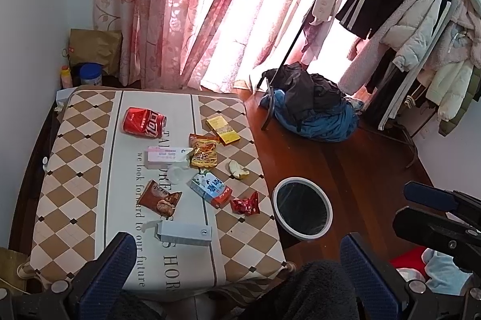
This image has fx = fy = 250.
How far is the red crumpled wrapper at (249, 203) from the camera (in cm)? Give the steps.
True size ≈ 6.6 cm
Edge pixels: (232, 208), (259, 201)
Apparent size = √((259 − 232)² + (208 − 201)²) = 28 px
Distance from the camera = focal length × true size ÷ apparent size = 250 × 6.6 ÷ 28 = 58.9 cm
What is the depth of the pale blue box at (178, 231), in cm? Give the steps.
True size ≈ 11.6 cm
Edge pixels: (156, 229), (212, 236)
Apparent size = √((212 − 156)² + (236 − 229)²) = 56 px
Distance from the camera = focal length × true size ÷ apparent size = 250 × 11.6 ÷ 56 = 51.8 cm
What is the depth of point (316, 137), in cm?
147.4
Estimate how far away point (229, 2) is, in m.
1.001
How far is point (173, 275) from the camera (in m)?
0.450
